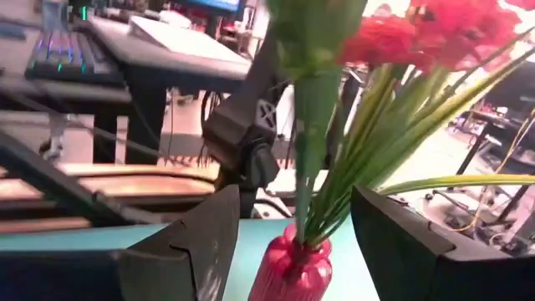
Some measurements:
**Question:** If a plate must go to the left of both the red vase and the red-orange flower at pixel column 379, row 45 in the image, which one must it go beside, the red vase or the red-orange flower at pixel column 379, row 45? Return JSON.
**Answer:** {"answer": "the red vase"}

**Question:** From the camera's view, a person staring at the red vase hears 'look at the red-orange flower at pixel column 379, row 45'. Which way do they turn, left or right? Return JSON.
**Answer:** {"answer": "right"}

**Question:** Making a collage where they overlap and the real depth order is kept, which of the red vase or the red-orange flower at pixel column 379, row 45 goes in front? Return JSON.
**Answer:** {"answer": "the red-orange flower"}

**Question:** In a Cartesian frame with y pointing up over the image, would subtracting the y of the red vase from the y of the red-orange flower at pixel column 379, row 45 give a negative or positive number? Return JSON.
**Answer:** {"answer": "positive"}

